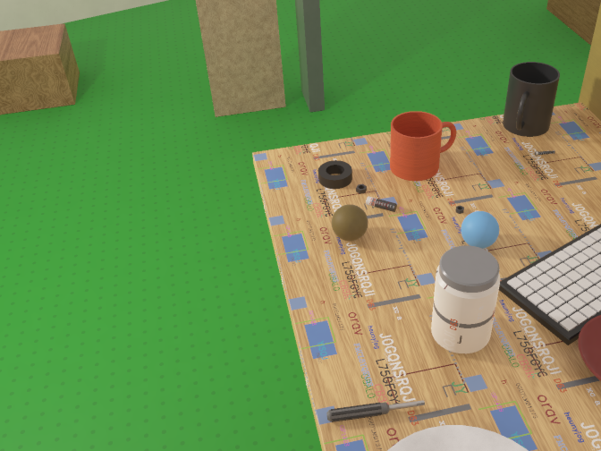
The vector from the screwdriver at <367, 410> to the surface at <271, 199> has a length of 18 inches.
The distance between the lens and the jar at <465, 299> is 31 inches.
Along the camera's viewing axis, the mug at <418, 150> is 44 inches out.
In the real scene, the jar at <465, 299> and the ball at <479, 229> are separated by 8 inches, point to point.
From where the picture was taken, the ball at <479, 229> is about 38 inches away.
Looking through the camera, the screwdriver at <367, 410> is about 31 inches away.
From the lens, the surface at <549, 327> is about 34 inches away.
The estimated depth of the surface at <114, 361> from the camera is 79 inches.
